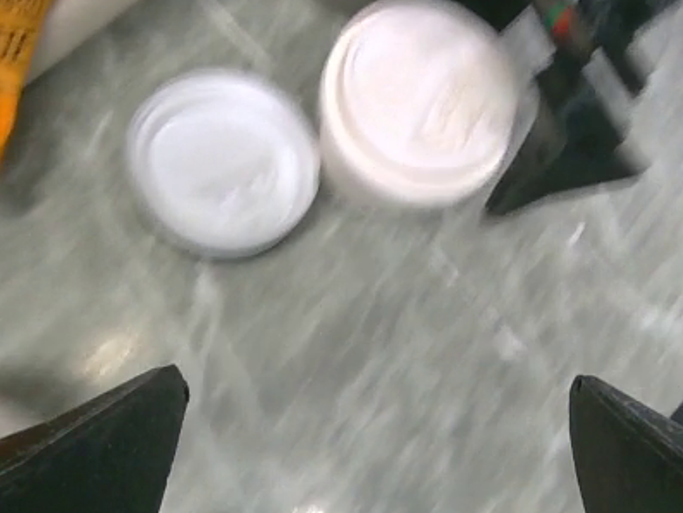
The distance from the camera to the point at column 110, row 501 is 11.5 cm.
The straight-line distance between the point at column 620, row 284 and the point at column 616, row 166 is 15.7 cm.
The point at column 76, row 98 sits 38.1 cm from the camera.
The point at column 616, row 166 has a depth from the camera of 29.8 cm.
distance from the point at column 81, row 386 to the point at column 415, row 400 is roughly 18.2 cm
